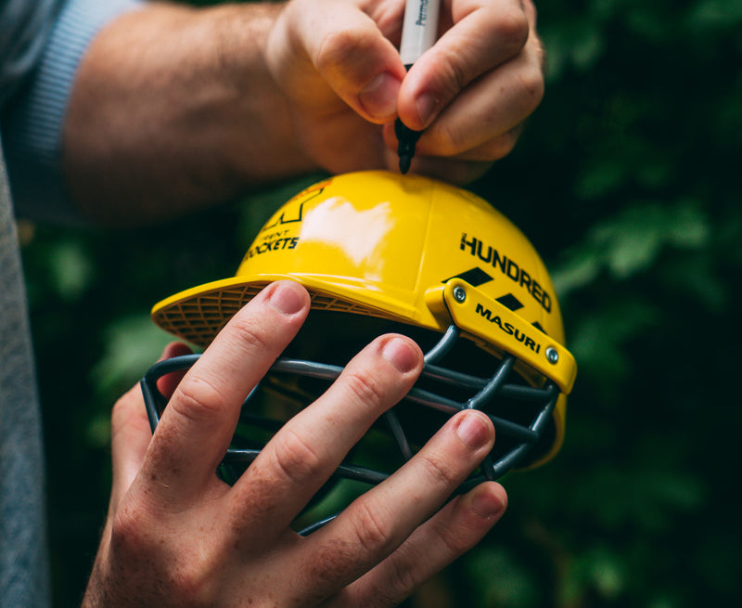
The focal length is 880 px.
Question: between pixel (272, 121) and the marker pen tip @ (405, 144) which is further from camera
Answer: pixel (272, 121)

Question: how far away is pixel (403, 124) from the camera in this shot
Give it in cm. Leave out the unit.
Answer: 29.6

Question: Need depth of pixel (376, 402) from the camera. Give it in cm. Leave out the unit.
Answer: 25.4

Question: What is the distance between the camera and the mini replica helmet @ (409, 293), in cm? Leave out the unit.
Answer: 27.2

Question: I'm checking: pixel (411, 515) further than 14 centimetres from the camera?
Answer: yep

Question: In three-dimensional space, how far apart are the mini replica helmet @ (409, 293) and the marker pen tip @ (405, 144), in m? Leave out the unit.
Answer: 0.057

